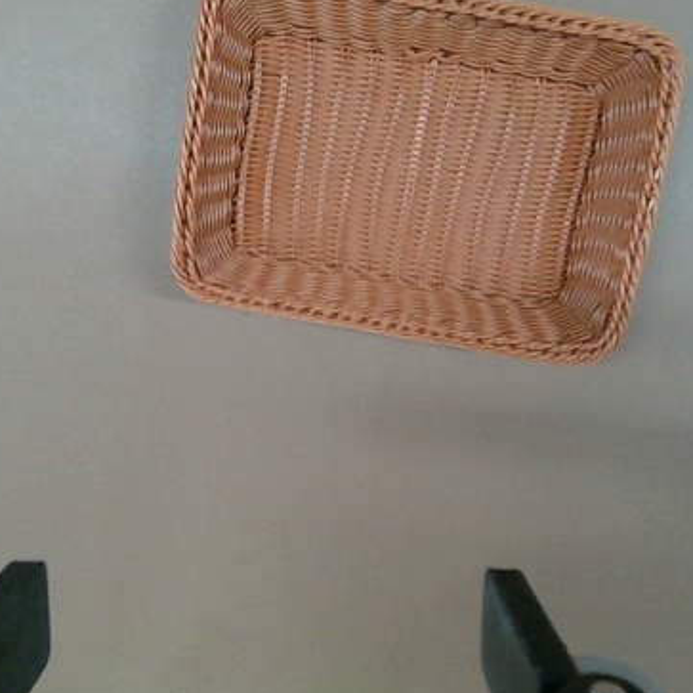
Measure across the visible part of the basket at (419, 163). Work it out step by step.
True size ≈ 34.3 cm
Edge pixels: (187, 121), (657, 204)
Size in pixels = sqrt((657 - 187)^2 + (204 - 121)^2) = 477 px
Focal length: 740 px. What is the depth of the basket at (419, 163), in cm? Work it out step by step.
Depth = focal length * true size / size in pixels = 740 * 34.3 / 477 = 53.2 cm
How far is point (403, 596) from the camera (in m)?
0.66
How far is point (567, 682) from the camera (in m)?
0.11
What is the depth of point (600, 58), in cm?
54.0
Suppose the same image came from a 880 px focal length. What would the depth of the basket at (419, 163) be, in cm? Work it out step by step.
Depth = focal length * true size / size in pixels = 880 * 34.3 / 477 = 63.3 cm
